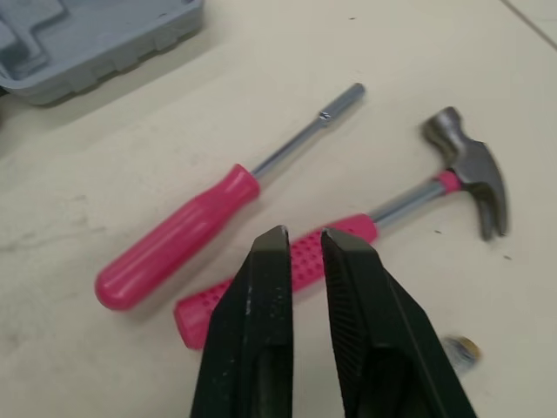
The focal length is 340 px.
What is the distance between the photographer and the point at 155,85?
0.19 m

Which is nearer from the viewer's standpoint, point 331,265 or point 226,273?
point 331,265

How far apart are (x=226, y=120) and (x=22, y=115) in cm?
10.6

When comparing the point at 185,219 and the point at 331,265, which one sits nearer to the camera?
the point at 331,265

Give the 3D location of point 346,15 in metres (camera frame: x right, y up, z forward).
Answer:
(0.042, 0.124, 0.214)

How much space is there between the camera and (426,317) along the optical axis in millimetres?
66

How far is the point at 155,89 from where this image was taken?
0.19 m

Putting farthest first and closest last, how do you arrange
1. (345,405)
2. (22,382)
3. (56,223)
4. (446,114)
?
(446,114)
(56,223)
(22,382)
(345,405)

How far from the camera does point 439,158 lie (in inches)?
7.49

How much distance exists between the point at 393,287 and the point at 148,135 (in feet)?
0.51

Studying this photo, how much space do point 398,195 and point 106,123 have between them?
160mm

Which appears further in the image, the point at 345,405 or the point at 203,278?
the point at 203,278

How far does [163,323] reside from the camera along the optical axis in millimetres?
153

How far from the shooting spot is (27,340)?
0.15 metres

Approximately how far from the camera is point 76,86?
17.8 cm

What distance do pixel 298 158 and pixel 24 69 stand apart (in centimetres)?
14.8

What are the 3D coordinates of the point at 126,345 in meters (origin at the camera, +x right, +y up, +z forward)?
(-0.068, -0.059, 0.149)

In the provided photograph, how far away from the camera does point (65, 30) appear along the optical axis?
7.16 inches

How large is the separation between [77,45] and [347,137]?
154mm

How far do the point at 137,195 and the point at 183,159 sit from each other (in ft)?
0.10

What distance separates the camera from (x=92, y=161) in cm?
17.3

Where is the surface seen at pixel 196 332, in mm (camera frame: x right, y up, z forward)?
(-35, -50, 141)

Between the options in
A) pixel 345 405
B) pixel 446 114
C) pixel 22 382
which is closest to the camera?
pixel 345 405
